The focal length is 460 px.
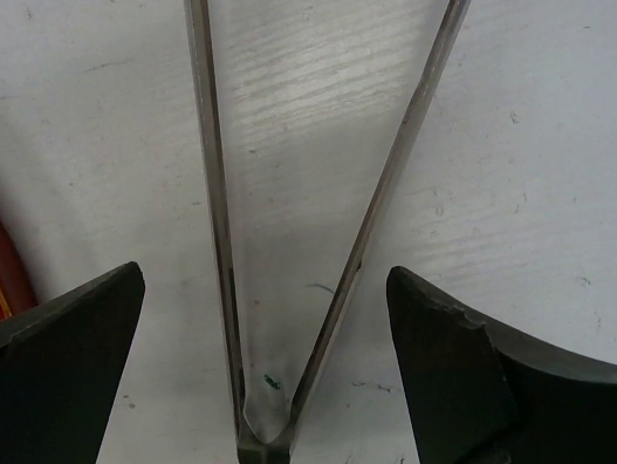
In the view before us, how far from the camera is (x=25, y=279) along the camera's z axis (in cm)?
17.6

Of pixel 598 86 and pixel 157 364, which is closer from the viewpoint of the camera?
pixel 598 86

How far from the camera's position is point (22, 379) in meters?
0.081

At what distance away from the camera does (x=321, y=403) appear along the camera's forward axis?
0.189 m

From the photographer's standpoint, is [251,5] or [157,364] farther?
[157,364]

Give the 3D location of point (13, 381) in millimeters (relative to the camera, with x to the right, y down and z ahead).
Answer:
(-52, 26, 78)

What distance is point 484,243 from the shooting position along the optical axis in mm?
173

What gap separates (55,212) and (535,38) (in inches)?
7.35

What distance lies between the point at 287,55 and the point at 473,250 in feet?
0.322

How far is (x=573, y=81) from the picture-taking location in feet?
0.527

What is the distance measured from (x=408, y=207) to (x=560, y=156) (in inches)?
2.19

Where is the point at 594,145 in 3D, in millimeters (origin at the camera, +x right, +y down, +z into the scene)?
(100, -30, 165)

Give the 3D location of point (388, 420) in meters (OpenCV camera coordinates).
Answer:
(0.032, 0.077, 0.190)

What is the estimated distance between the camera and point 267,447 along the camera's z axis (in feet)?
0.628

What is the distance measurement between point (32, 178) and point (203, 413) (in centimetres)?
11.8

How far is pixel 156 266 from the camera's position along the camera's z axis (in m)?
0.178

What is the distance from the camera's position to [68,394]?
0.322ft

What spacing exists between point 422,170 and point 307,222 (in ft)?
0.150

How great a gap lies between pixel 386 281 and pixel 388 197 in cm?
3.1

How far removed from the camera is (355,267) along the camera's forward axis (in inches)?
6.94
